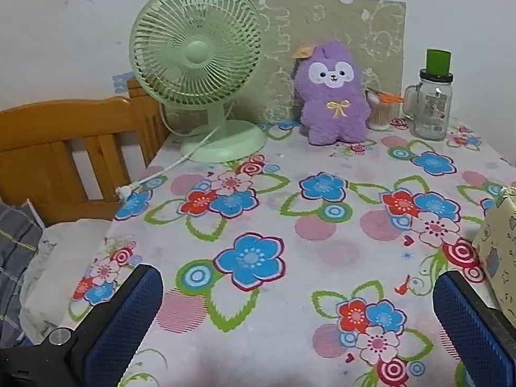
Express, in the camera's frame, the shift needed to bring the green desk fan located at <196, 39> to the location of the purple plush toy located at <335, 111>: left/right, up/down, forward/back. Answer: right 0.221 metres, down 0.080 metres, forward 0.173 metres
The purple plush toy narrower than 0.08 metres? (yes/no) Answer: no
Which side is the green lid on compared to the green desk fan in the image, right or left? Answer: right
